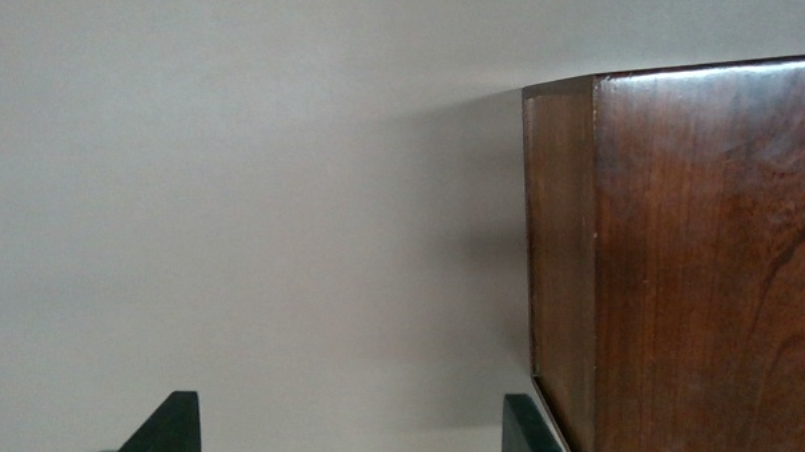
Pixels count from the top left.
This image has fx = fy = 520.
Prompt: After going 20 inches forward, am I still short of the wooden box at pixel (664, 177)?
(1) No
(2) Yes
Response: (1) No

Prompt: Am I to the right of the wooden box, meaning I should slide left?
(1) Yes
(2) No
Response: (2) No

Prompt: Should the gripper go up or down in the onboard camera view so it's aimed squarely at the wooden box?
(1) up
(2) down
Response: (1) up

